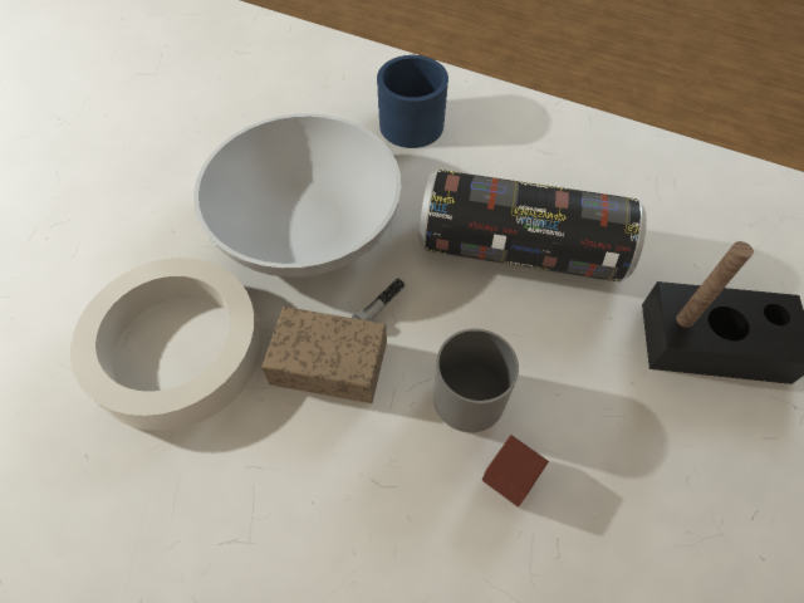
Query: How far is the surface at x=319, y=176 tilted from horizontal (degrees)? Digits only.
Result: 30
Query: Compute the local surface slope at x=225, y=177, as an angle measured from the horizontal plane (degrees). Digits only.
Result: 61
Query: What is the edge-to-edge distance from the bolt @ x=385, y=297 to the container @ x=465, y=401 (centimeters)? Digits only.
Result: 5
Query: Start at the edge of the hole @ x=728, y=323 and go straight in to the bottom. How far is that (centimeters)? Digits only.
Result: 2
